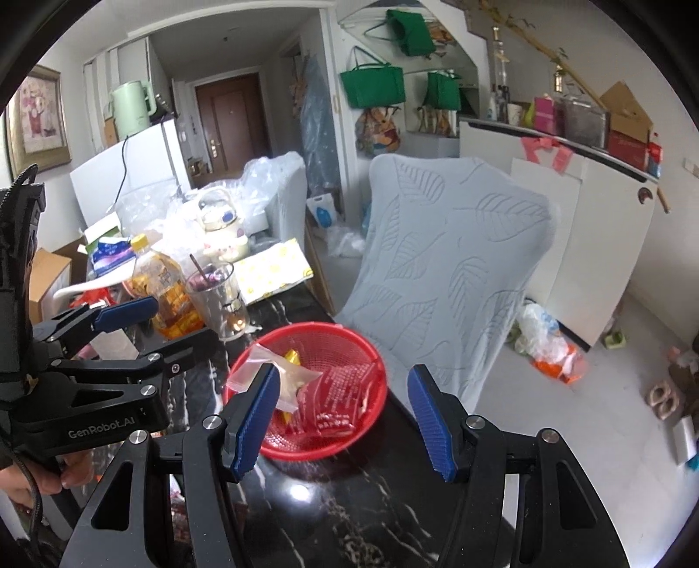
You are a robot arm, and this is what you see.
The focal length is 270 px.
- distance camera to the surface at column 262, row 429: 89 millimeters
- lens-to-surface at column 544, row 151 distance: 844 millimeters
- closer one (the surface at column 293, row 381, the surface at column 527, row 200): the surface at column 293, row 381
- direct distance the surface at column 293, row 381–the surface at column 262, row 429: 166 millimeters
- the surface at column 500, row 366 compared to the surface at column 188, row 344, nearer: the surface at column 188, row 344
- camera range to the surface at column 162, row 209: 569 millimeters
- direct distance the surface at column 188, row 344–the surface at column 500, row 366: 1309 millimeters
